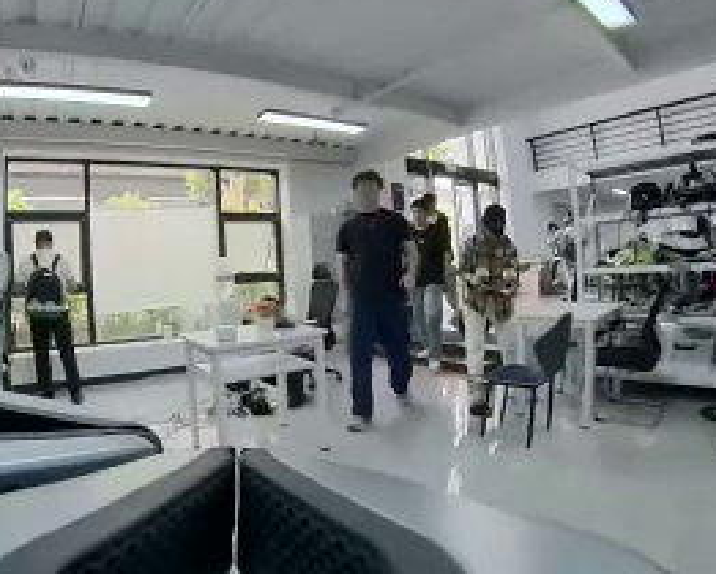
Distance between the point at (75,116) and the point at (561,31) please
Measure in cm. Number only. 459.3
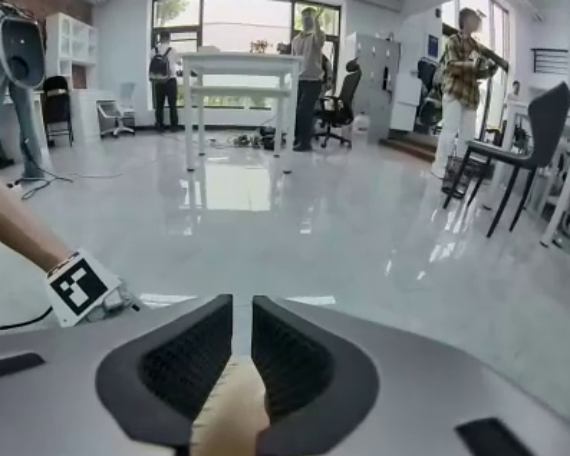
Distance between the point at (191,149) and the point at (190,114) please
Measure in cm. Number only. 25.3
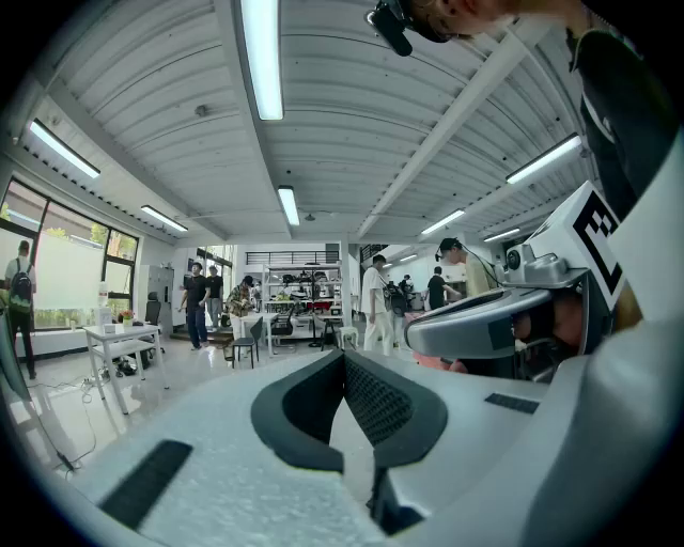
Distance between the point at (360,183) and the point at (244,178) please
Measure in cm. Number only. 179.4
